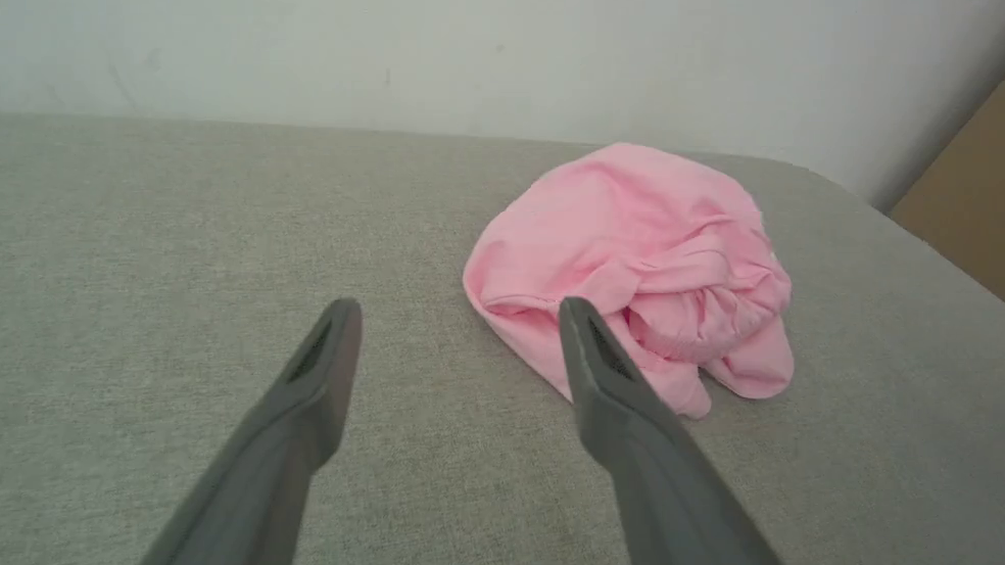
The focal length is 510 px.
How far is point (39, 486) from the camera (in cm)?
16.0
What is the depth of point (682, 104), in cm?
71.6
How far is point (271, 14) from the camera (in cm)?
49.1
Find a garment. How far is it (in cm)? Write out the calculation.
Pixel: (629, 233)
Opposite edges: (472, 252), (789, 300)
Span in the image = sqrt((789 - 472)^2 + (300 - 252)^2) = 321 px
Physical span: about 15.8 cm
Depth = focal length * physical span / span in the image = 510 * 15.8 / 321 = 25.1 cm
